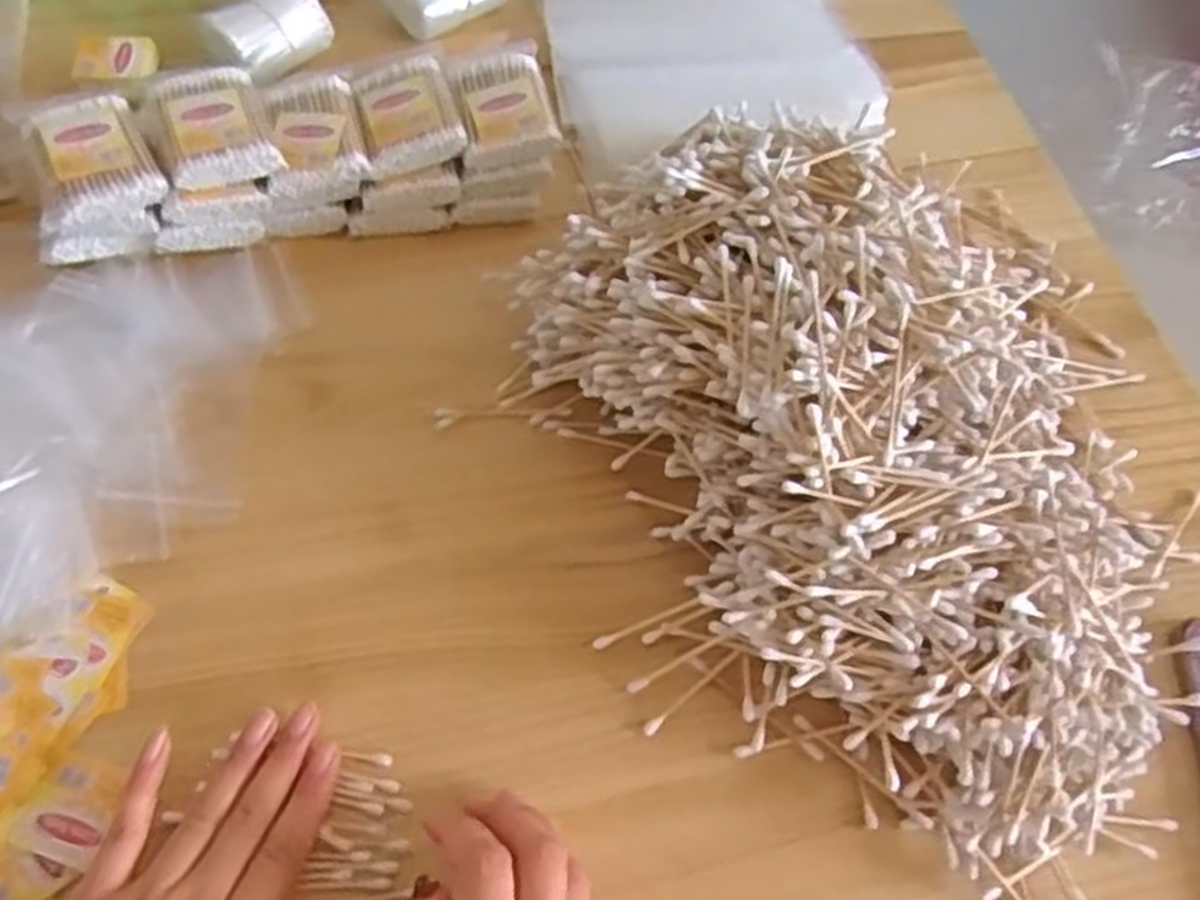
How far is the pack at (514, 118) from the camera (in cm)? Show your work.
Opposite edges: (506, 51), (506, 167)
Physical span ≈ 6.8 cm
Span in pixels = 167 − 51 = 116 px
Focal length ≈ 1040 px
Distance = focal length × physical span ÷ span in pixels = 1040 × 6.8 ÷ 116 = 61.0 cm
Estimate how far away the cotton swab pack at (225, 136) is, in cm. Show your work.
Opposite edges: (188, 71), (234, 185)
Physical span ≈ 6.8 cm
Span in pixels = √((234 − 188)² + (185 − 71)²) = 123 px
Distance = focal length × physical span ÷ span in pixels = 1040 × 6.8 ÷ 123 = 57.5 cm
